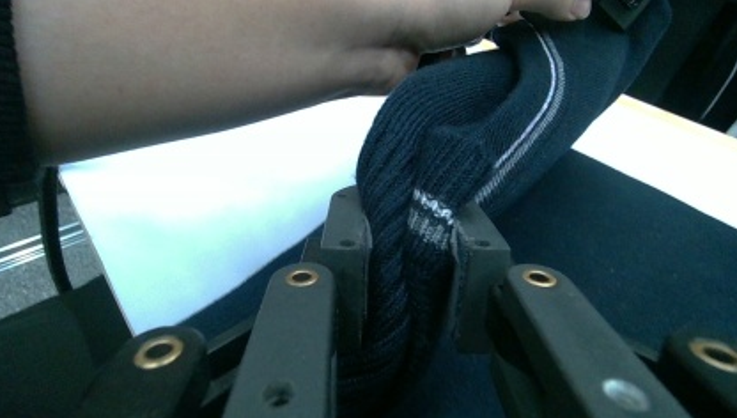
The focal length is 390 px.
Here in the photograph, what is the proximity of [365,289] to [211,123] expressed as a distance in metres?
0.073

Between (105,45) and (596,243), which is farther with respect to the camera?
(596,243)

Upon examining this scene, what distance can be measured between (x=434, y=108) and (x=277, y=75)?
51mm

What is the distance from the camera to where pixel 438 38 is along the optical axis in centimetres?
15.4

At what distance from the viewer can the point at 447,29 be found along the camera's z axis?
15.0 centimetres

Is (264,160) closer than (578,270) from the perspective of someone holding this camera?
No

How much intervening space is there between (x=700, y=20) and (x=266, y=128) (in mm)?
1657

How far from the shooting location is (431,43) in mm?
156

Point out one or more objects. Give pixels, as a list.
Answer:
- ribbed striped hem (489, 112)

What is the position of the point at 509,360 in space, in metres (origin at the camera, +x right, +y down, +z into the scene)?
(0.027, 0.029, 0.074)

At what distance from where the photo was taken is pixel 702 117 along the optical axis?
4.548ft

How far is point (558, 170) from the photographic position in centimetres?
29.7

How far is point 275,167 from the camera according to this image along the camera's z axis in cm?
28.1

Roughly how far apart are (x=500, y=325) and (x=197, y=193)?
226 mm

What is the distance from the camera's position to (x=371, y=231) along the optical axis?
0.096 m

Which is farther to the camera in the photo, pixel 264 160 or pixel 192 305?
pixel 264 160

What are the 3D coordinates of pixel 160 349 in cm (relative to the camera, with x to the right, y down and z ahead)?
(-3.3, 2.2, 6.0)

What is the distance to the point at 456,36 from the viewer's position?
0.154 m
